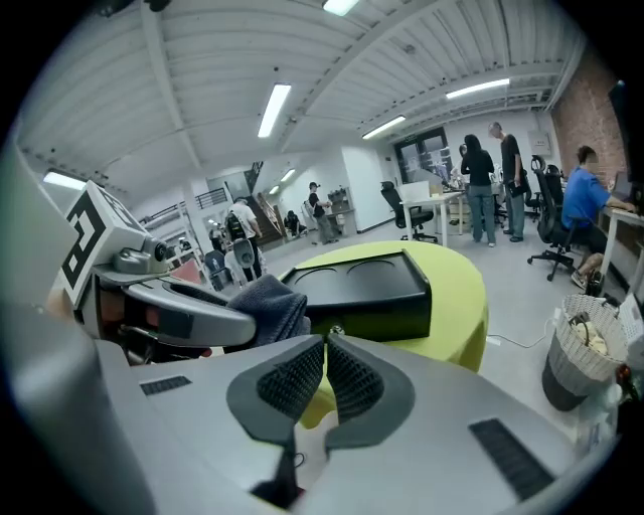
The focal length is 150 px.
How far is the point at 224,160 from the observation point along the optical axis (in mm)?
2897

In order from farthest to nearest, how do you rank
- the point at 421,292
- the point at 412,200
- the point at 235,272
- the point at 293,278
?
the point at 235,272 → the point at 412,200 → the point at 293,278 → the point at 421,292

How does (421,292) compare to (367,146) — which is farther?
(367,146)

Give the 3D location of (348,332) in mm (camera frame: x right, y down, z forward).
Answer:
(31, 101, 199)

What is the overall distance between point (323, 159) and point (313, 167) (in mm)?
543

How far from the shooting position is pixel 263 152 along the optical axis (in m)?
3.294

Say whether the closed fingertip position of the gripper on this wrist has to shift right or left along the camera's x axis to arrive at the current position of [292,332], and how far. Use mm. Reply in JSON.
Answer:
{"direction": "left", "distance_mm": 25}

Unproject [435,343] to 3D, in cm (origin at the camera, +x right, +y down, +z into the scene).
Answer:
(14.4, 11.1, 16.1)

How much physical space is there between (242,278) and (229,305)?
123.32 inches

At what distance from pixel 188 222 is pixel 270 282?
4.158 metres

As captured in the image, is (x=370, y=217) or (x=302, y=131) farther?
(x=370, y=217)

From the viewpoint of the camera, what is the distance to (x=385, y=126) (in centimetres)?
266.8

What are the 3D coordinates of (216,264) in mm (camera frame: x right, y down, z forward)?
(-2428, 96, 2971)

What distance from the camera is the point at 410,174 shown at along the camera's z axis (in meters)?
4.611

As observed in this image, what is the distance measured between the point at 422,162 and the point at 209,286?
6.995 meters

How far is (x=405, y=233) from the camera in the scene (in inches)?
122.16

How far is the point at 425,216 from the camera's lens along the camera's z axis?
6.870 ft

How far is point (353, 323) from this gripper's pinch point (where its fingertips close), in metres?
0.100

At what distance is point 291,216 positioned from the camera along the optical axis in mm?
4608

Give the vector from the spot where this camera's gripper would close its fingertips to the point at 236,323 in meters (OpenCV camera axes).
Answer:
(-0.063, -0.003, -0.001)

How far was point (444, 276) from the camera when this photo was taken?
29.4cm

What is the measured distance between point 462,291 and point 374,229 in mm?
4223

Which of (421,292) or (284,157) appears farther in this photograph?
(284,157)

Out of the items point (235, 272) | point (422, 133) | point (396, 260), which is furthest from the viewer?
point (422, 133)

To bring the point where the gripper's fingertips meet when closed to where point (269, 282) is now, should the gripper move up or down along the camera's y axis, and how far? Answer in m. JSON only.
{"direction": "up", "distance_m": 0.031}

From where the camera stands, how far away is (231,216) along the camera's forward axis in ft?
7.202

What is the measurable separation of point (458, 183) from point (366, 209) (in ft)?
7.889
